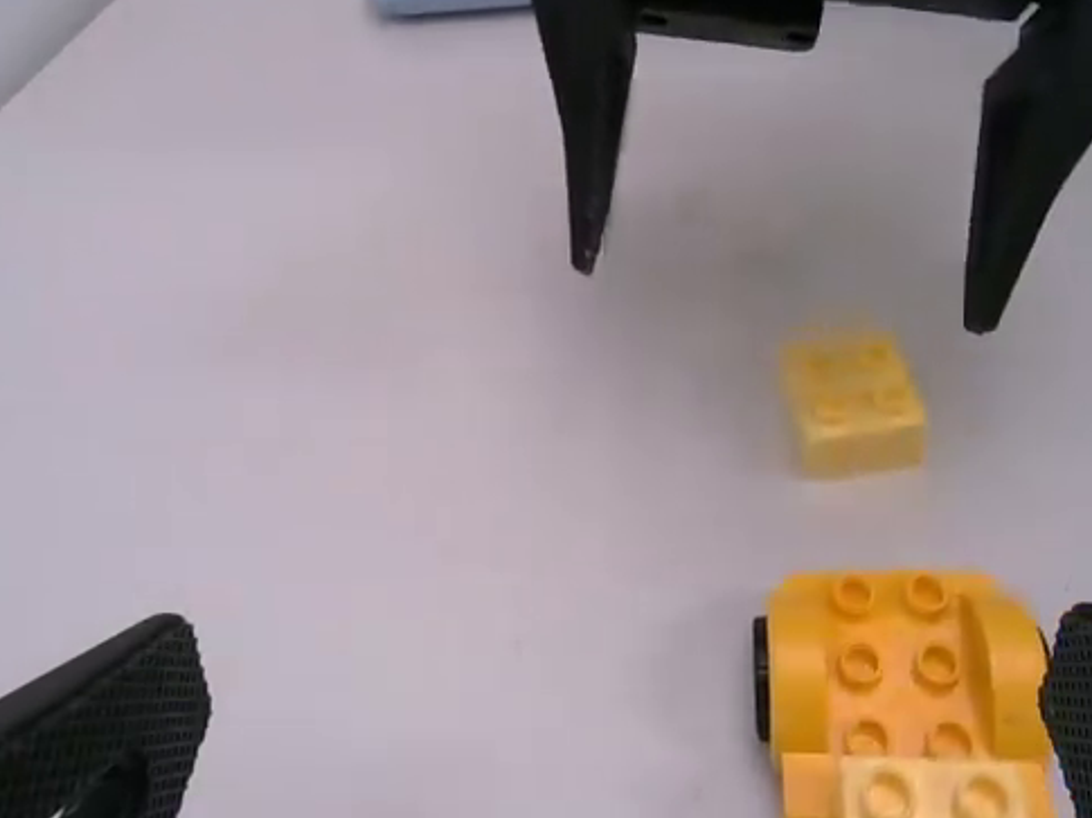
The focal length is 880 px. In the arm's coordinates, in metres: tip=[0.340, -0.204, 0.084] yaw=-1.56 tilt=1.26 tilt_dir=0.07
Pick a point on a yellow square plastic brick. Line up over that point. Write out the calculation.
Yellow square plastic brick: pixel (856, 413)
Where the gripper would land: below the image
Offset right in the image ≈ 0.045 m
Offset up in the image ≈ 0.113 m
Image right, in the arm's axes = (cos(yaw), sin(yaw)) = (cos(-1.56), sin(-1.56)) = (0.011, -1.000)
Image up, in the arm's axes = (-sin(yaw), cos(yaw)) = (1.000, 0.011)
Move = offset right × image right + offset up × image up = 0.045 × (0.011, -1.000) + 0.113 × (1.000, 0.011) = (0.113, -0.044) m
New position = tip + move = (0.340, -0.204) + (0.113, -0.044) = (0.453, -0.248) m
Length of the move = √(0.113² + (-0.044)²) = 0.121 m
Lined up already (within 0.02 m)? 0.121 ≥ 0.02, so no
